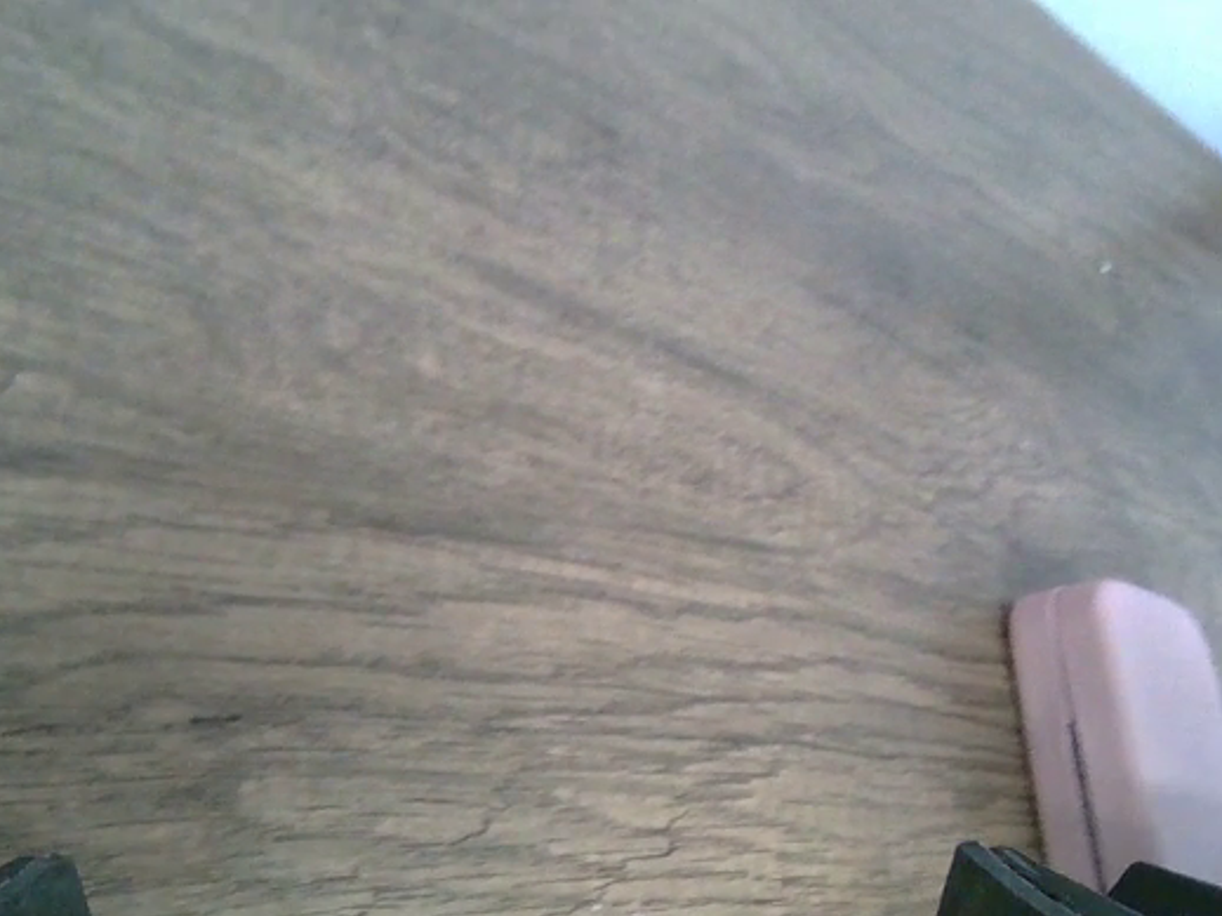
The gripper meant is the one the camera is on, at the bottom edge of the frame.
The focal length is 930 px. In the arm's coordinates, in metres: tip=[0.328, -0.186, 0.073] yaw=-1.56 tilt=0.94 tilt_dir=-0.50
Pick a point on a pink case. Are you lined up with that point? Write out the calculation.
Pink case: at (1119, 691)
Going straight down, the gripper lands at: (288, 908)
Error right in the picture ≈ 0.225 m
Error up in the picture ≈ 0.054 m
Picture right, in the arm's axes = (cos(yaw), sin(yaw)) = (cos(-1.56), sin(-1.56)) = (0.011, -1.000)
Picture up, in the arm's axes = (-sin(yaw), cos(yaw)) = (1.000, 0.011)
Move = error right × picture right + error up × picture up = 0.225 × (0.011, -1.000) + 0.054 × (1.000, 0.011) = (0.056, -0.224) m
Target = tip + move = (0.328, -0.186) + (0.056, -0.224) = (0.384, -0.410) m
Length of the move = √(0.056² + (-0.224)²) = 0.231 m
Lined up (within 0.02 m)? 0.231 ≥ 0.02, so no
